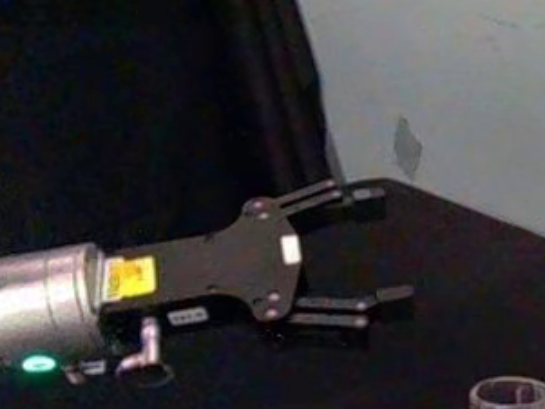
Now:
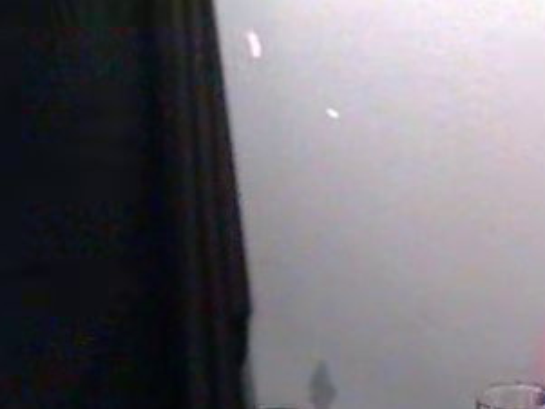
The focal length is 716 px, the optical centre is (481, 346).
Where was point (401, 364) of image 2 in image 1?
[484, 92]
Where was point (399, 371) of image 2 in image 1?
[483, 101]
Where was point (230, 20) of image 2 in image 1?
out of view
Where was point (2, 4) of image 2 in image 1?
out of view
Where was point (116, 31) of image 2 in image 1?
out of view
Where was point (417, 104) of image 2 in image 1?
out of view
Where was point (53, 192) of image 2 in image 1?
out of view
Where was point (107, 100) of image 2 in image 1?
out of view
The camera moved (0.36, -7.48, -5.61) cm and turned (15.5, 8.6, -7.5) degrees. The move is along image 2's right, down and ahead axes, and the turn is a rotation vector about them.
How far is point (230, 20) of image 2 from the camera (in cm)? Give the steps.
In image 1: out of view, so can't triangulate
Depth: about 89.0 cm
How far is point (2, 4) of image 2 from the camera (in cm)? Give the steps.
In image 1: out of view, so can't triangulate
Depth: about 78.6 cm
